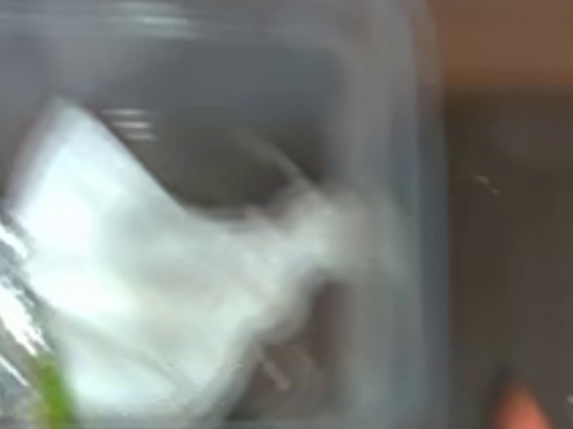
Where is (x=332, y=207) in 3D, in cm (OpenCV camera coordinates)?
(1.6, -0.2, 30.4)

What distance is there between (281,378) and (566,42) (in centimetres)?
17.1

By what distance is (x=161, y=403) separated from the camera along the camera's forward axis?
0.277 m

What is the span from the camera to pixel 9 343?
276mm

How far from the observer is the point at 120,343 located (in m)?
0.279

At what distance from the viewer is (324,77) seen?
275 millimetres

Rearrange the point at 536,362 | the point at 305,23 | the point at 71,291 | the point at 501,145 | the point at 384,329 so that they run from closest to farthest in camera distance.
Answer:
the point at 384,329
the point at 305,23
the point at 71,291
the point at 536,362
the point at 501,145

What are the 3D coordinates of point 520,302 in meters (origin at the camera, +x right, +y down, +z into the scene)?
(0.082, 0.031, 0.310)

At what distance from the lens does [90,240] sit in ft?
0.954

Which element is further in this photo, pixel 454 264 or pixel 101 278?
pixel 454 264

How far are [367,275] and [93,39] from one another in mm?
107

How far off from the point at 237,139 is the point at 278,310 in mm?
66

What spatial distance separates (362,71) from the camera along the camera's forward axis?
0.258 m

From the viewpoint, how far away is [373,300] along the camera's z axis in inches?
9.10

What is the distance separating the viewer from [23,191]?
29.9 cm

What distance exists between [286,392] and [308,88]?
0.099 meters

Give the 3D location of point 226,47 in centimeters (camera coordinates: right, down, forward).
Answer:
(-1.8, -4.8, 26.7)

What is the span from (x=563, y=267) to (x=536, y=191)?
1.16 inches

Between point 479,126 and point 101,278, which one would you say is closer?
point 101,278

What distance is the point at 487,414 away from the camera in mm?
296

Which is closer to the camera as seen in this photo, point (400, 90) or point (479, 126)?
point (400, 90)

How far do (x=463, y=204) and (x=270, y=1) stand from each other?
0.114 m

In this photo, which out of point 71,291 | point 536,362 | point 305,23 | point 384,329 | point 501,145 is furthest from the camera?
point 501,145
